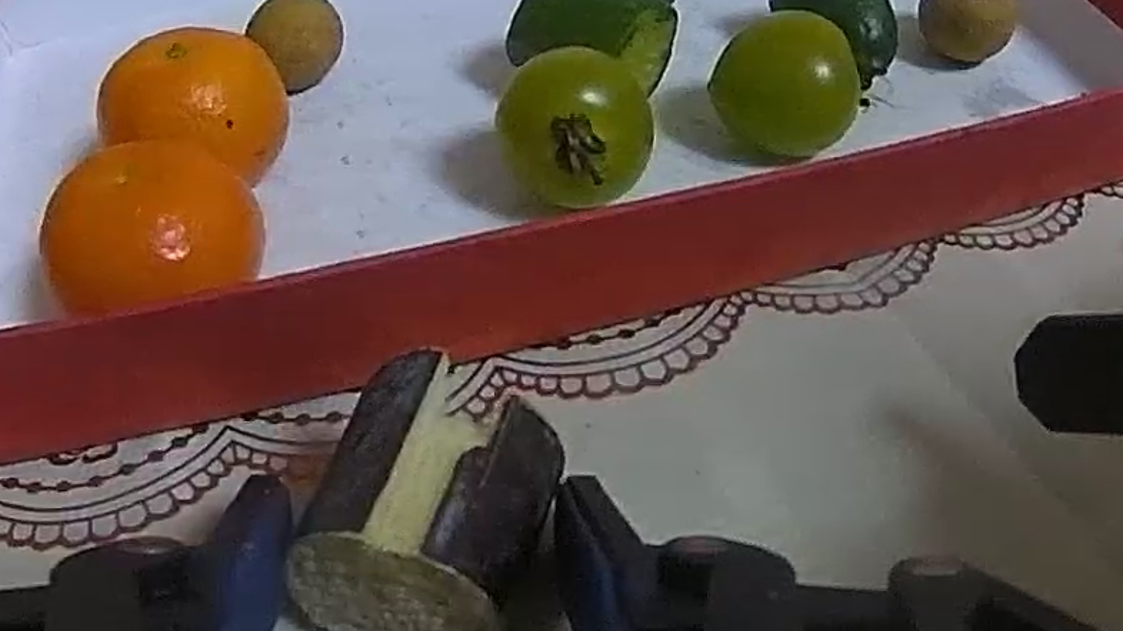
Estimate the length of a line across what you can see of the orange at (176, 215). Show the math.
Actual size ≈ 4.2 cm
Endpoints: (40, 242), (255, 200)
Size in the image = √((255 − 40)² + (242 − 200)²) = 219 px
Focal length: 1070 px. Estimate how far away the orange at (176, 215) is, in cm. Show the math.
Distance from the camera = focal length × actual size ÷ size in the image = 1070 × 4.2 ÷ 219 = 20.5 cm
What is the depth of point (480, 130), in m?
0.259
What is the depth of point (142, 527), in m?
0.173
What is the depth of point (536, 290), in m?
0.188
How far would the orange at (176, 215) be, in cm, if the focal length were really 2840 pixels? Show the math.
Distance from the camera = focal length × actual size ÷ size in the image = 2840 × 4.2 ÷ 219 = 54.5 cm
